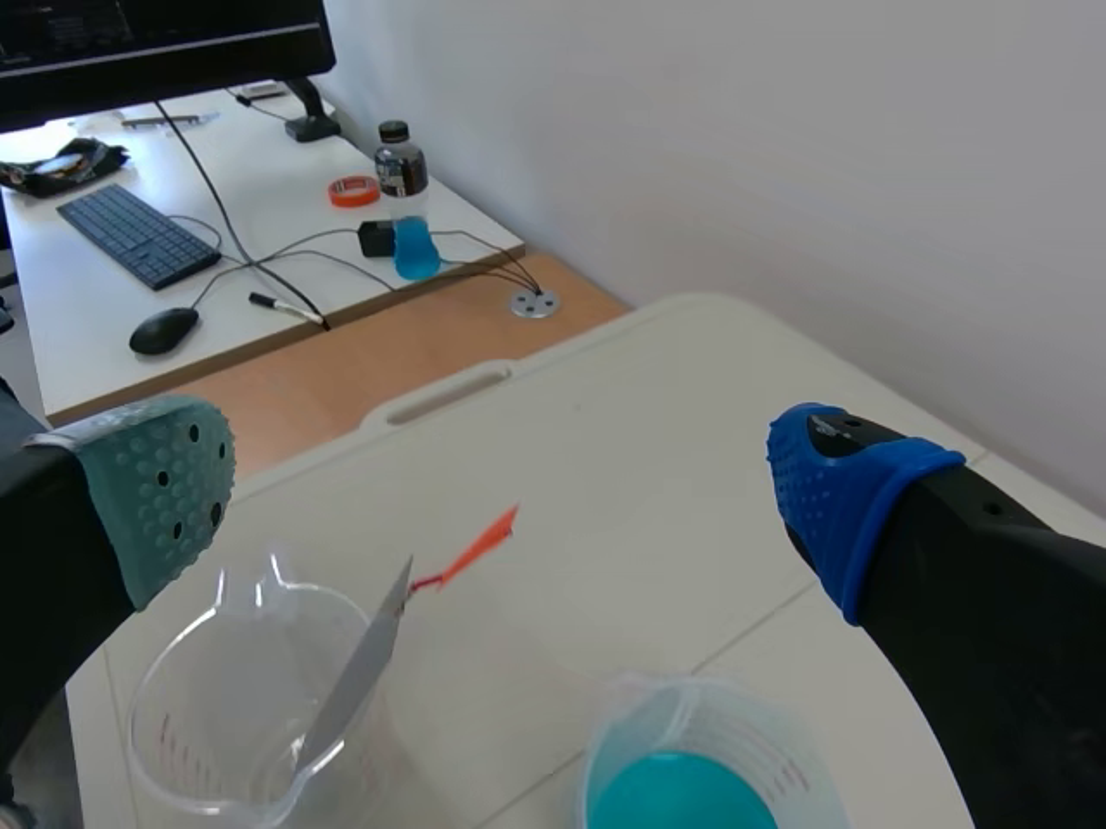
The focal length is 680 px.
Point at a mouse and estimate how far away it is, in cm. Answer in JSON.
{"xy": [163, 332], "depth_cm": 89.2}
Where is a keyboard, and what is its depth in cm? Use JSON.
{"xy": [147, 242], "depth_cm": 108.5}
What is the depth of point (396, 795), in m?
0.309
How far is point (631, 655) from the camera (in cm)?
35.9
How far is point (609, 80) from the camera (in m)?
0.812
